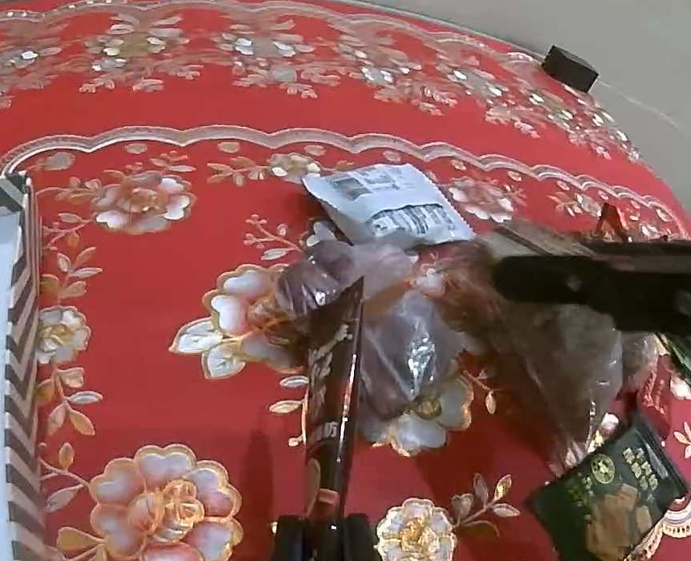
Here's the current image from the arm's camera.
Query: As seen in the photo, which lies farther from the camera: pixel (497, 481) or the striped box near (18, 348)? Use a full sentence.
Result: Out of pixel (497, 481) and the striped box near (18, 348), the one further from the camera is pixel (497, 481).
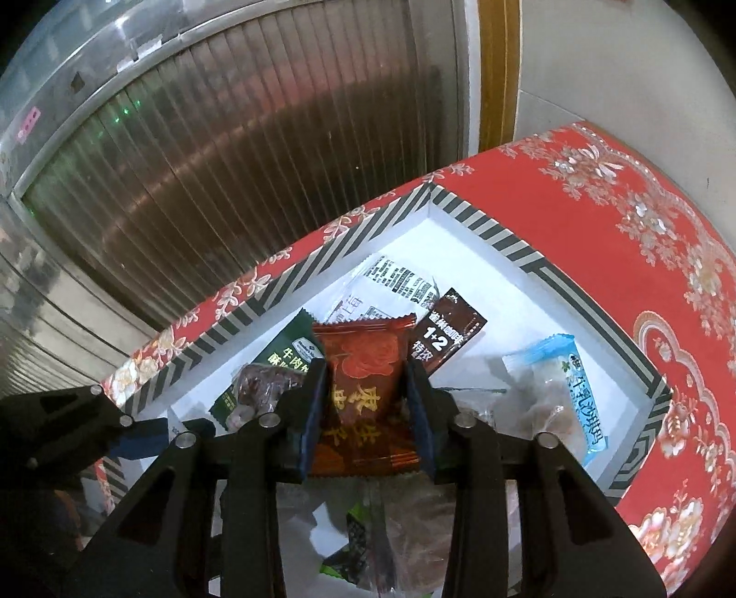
Query: As seen in the photo, which lies farther from the camera: pixel (188, 340) or pixel (457, 146)? Use a full sentence.
Result: Out of pixel (188, 340) and pixel (457, 146), the one further from the camera is pixel (457, 146).
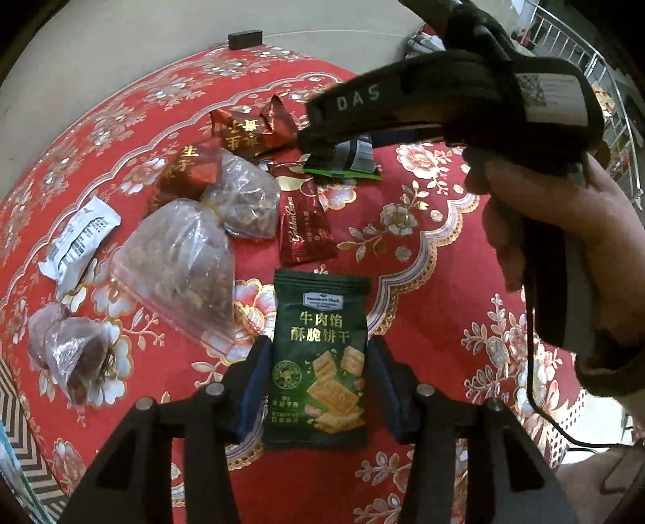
Query: As seen in the photo, which lies farther from the camera: the green biscuit packet near (321, 359) or the red tablecloth near (423, 282)? Use a full sentence.
Result: Out of the green biscuit packet near (321, 359) and the red tablecloth near (423, 282), the one further from the camera is the red tablecloth.
